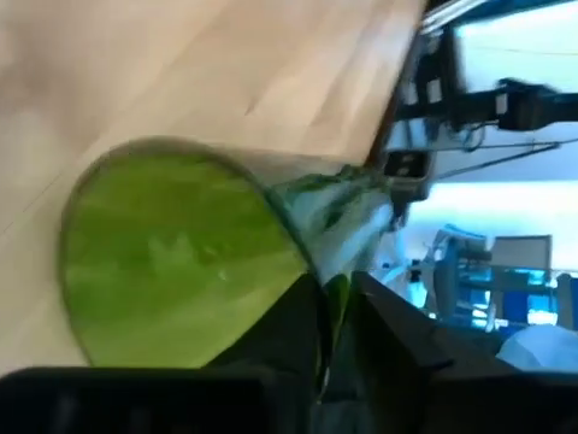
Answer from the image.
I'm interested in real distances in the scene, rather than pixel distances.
- the point at (473, 218) to the point at (71, 340) straight line: 2465 millimetres
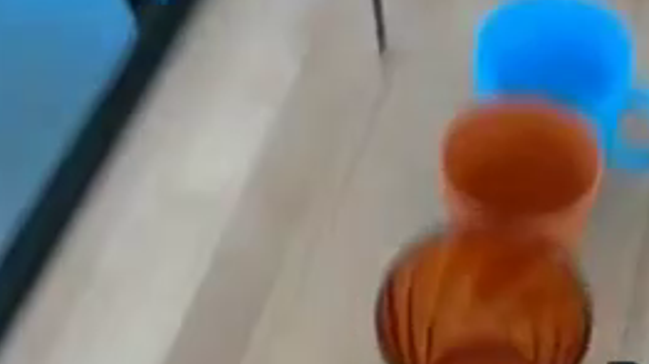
- the point at (630, 221) to the point at (489, 75) straight line: 149 millimetres
